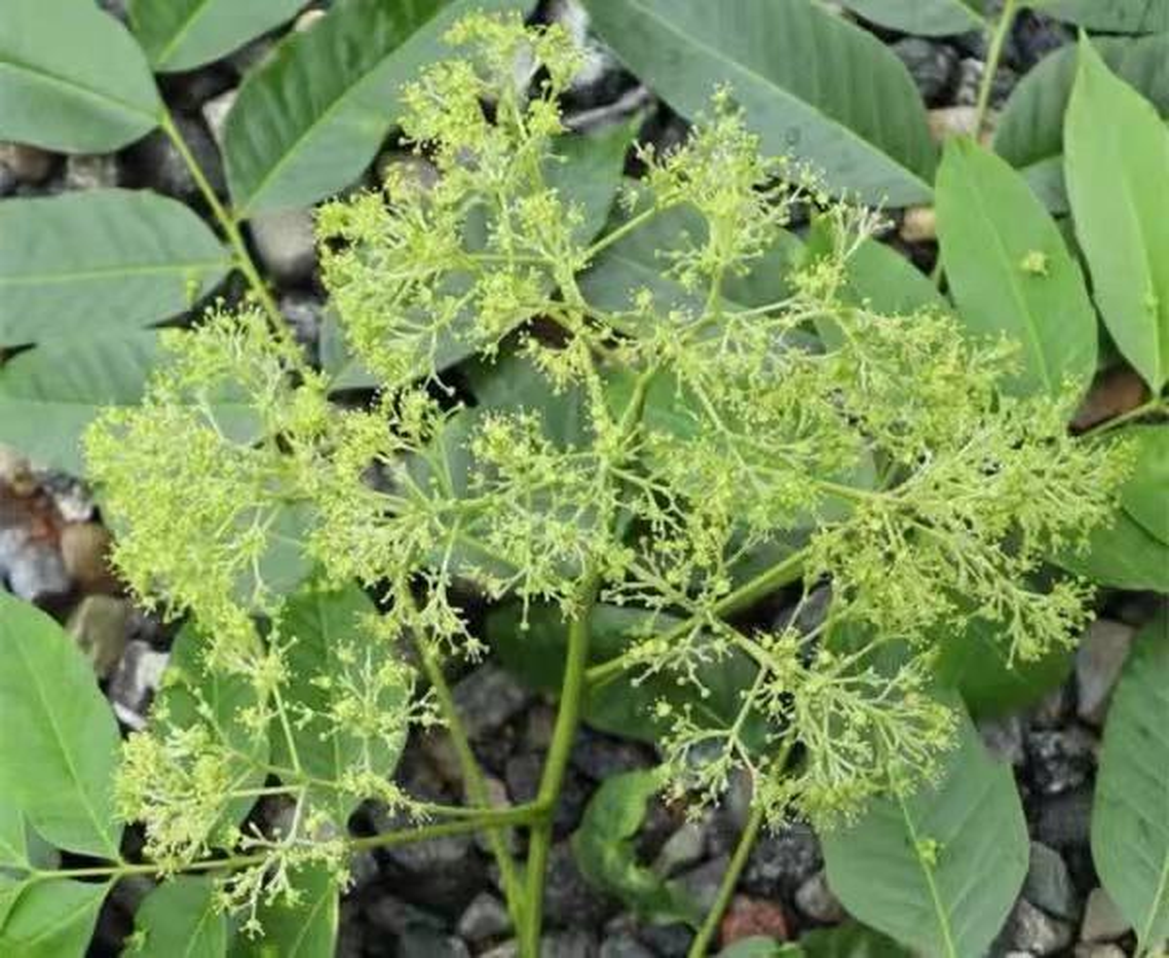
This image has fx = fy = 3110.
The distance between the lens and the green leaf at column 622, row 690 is 23.2 inches.
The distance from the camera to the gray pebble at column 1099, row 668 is 23.6 inches.
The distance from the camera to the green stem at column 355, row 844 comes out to 21.4 inches.
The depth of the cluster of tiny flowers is 20.9 inches.
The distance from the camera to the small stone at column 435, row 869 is 23.3 inches.
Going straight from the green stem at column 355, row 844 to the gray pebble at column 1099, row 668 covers 6.0 inches.
